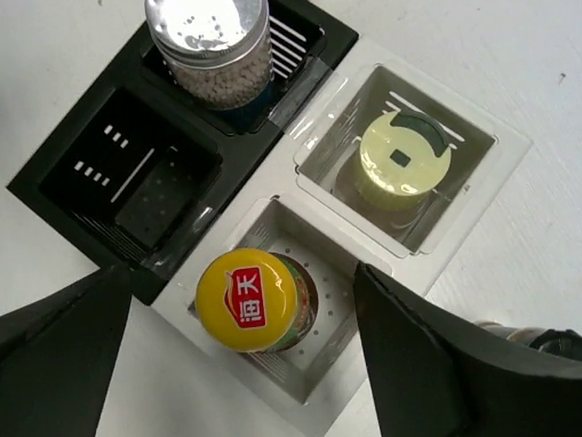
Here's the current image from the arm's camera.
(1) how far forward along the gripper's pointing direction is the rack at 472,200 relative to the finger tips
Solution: 7.1 centimeters
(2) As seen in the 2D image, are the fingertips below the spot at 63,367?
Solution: no
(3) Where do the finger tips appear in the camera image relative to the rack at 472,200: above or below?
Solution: below
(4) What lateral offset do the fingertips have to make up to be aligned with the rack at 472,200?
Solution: 11.3 centimeters to the right
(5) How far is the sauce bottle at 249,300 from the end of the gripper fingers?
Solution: 1.1 centimeters
